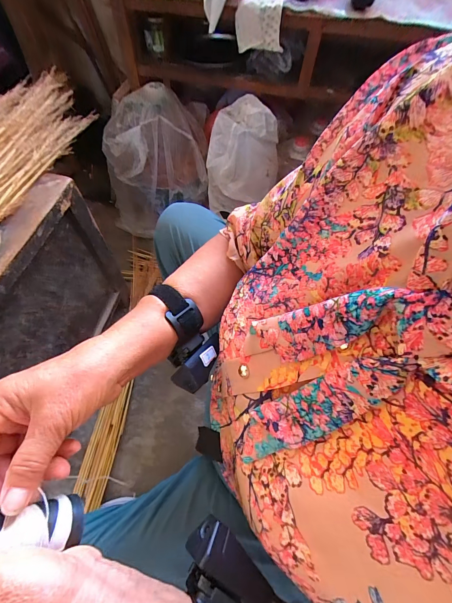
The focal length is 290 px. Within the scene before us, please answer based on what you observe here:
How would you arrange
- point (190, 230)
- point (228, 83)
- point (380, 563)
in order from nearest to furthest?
point (380, 563), point (190, 230), point (228, 83)

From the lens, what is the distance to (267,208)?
0.972 ft

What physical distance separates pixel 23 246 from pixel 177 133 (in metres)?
0.57

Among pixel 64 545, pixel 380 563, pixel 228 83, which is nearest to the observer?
pixel 380 563

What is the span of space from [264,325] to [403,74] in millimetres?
194

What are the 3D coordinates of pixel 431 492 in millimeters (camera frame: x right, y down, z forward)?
(100, 93, 140)

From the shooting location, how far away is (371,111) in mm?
201

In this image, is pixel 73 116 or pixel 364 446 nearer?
pixel 364 446

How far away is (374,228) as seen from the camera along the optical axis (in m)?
0.19

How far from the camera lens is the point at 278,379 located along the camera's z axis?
22.7 centimetres

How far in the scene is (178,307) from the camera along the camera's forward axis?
11.29 inches

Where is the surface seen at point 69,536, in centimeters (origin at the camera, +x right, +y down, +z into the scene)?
(-10.9, 16.4, 20.2)

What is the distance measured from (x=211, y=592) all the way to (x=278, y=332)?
7.36 inches

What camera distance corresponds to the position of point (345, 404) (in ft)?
0.59

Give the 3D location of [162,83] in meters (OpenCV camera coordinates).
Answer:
(-0.188, -0.642, 0.853)

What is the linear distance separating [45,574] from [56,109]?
2.620 ft

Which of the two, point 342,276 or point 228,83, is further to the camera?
point 228,83

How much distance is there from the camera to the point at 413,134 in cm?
17.2

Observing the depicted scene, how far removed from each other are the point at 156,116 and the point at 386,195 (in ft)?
2.72

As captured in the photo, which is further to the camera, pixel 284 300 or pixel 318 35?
pixel 318 35

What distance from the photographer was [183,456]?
0.79 m

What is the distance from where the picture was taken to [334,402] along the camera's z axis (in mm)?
185

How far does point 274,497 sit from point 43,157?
2.314ft
